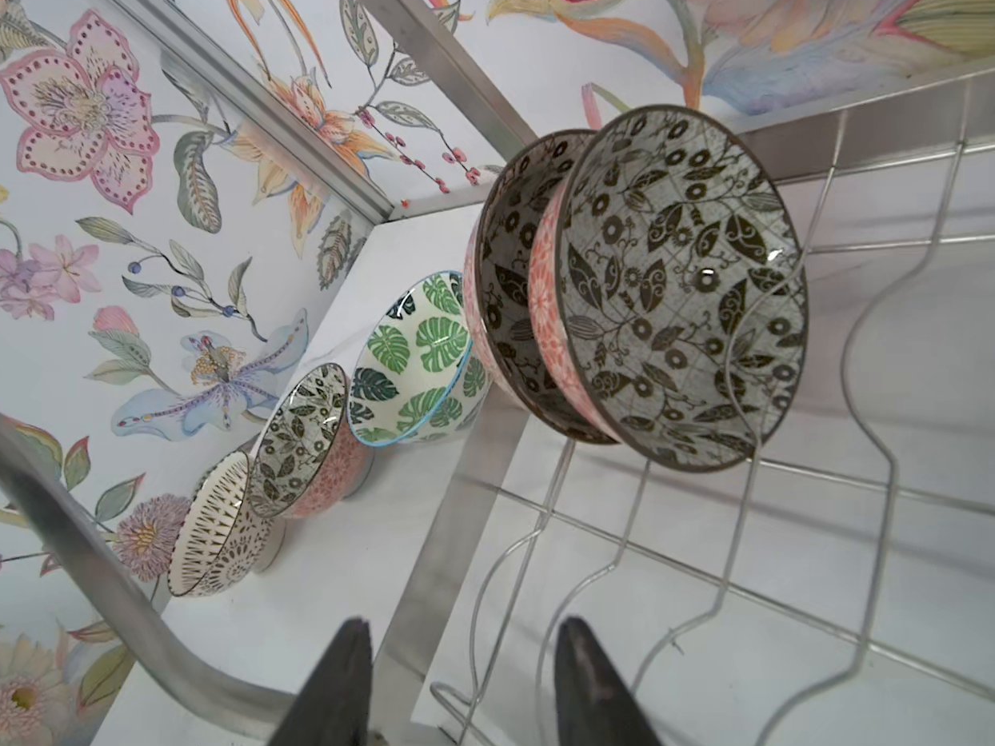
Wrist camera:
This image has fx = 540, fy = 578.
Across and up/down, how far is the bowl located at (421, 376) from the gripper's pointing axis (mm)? Left: 32mm, down: 114mm
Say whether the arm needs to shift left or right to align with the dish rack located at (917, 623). Right
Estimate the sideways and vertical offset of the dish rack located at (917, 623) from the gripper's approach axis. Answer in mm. Right: 140mm, down: 57mm
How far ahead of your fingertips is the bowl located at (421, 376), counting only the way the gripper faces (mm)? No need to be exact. Roughly 293mm
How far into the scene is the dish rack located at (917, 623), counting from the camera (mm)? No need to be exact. Roughly 165mm
